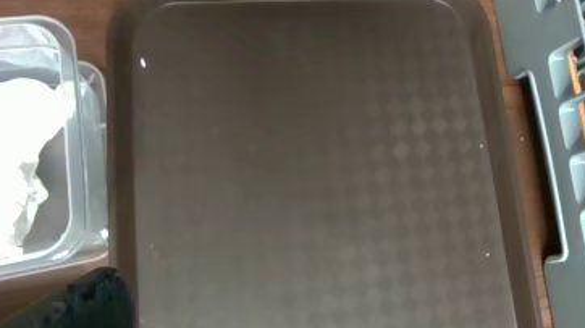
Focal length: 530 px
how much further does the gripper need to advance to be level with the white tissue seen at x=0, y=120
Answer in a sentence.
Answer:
Moving straight along its axis, the tool tip reaches the level of the white tissue seen at x=0, y=120 after 21.9 centimetres.
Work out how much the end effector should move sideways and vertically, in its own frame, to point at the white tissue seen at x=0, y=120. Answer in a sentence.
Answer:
The in-plane displacement from the gripper axis to the white tissue seen at x=0, y=120 amounts to 23.0 centimetres to the left and 7.9 centimetres down.
